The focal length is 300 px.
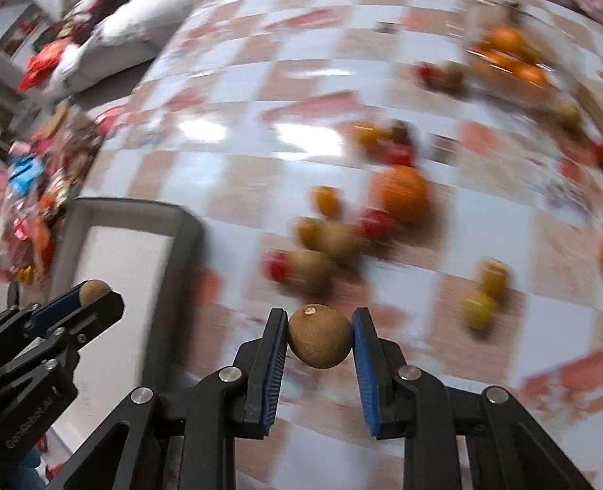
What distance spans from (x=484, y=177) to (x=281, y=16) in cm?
33.5

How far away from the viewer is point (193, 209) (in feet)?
0.835

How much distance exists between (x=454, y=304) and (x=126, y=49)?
5.876 feet

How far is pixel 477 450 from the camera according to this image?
0.159ft

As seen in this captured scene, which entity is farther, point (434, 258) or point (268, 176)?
point (268, 176)

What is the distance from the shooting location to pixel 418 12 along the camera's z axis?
0.811ft

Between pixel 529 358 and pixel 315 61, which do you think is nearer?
pixel 529 358

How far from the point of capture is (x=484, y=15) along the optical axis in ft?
0.581

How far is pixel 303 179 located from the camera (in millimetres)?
226

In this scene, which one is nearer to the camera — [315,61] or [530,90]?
[530,90]

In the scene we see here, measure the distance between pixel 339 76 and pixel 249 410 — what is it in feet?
0.902

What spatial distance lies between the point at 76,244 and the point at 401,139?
38.0cm

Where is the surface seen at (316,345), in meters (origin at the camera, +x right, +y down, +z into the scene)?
(0.005, 0.037, 0.104)

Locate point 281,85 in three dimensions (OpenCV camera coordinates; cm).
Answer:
(-2.2, -16.0, 26.6)

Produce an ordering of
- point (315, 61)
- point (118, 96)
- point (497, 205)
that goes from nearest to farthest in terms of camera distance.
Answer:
1. point (497, 205)
2. point (315, 61)
3. point (118, 96)

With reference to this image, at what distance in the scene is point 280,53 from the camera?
0.285 meters

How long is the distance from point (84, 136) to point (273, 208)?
2.573 feet

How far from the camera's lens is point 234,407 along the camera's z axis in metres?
0.067

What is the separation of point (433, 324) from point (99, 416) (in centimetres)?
32.8

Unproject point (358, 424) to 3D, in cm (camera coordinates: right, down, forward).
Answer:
(3.5, 11.7, 16.5)

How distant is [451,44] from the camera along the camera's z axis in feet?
0.729

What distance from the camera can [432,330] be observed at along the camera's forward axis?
168mm

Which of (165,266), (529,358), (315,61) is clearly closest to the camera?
(529,358)
